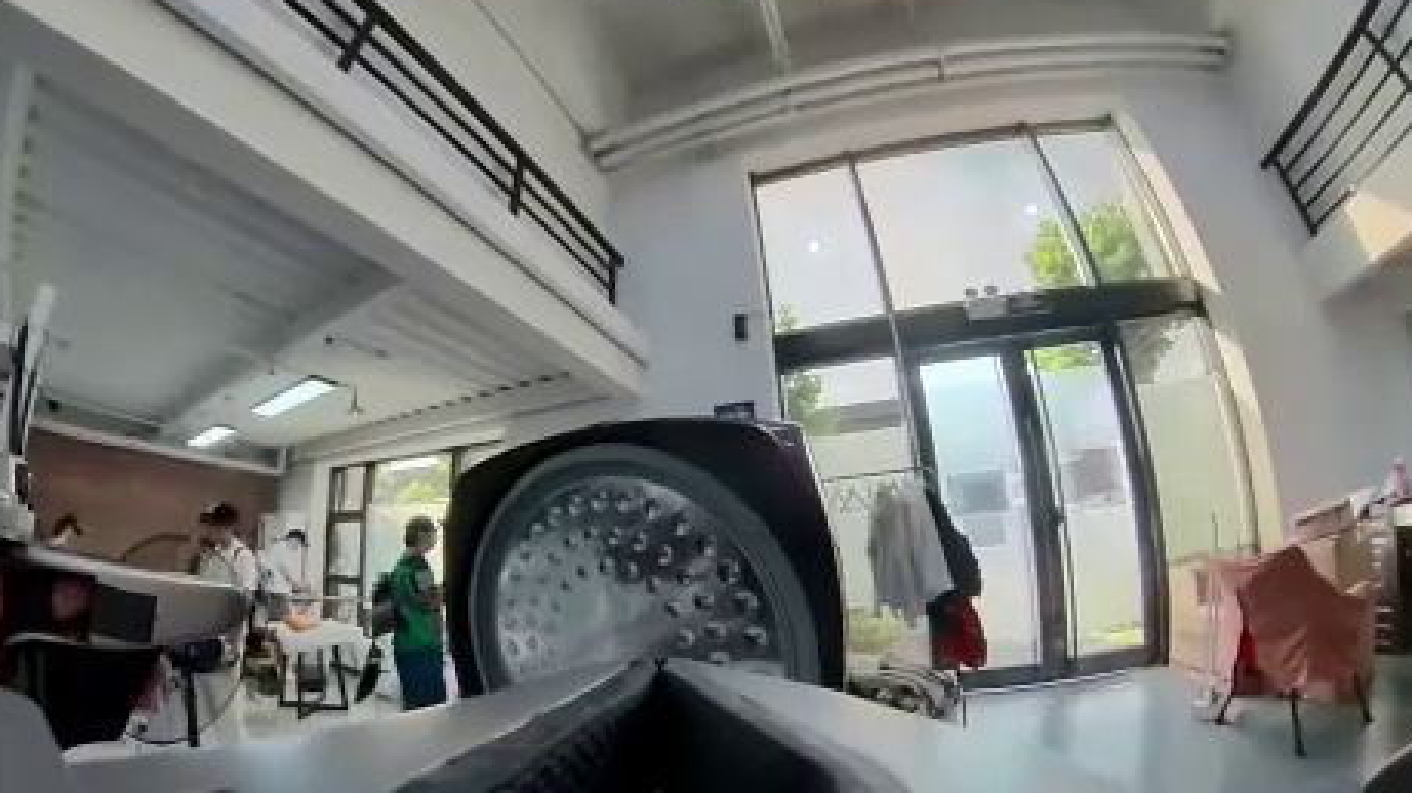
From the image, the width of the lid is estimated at 12.1 centimeters.
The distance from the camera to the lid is 25.8 centimeters.
